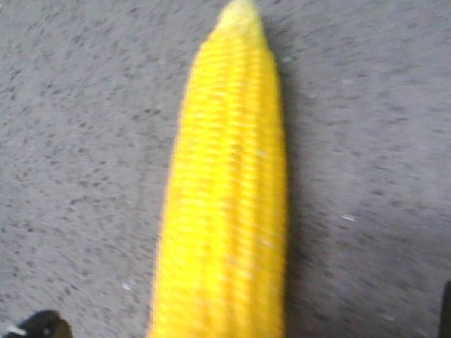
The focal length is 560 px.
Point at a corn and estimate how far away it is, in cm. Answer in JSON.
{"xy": [215, 335], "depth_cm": 18.6}
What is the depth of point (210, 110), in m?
0.221
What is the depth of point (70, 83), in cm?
28.4
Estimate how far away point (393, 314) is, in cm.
23.1
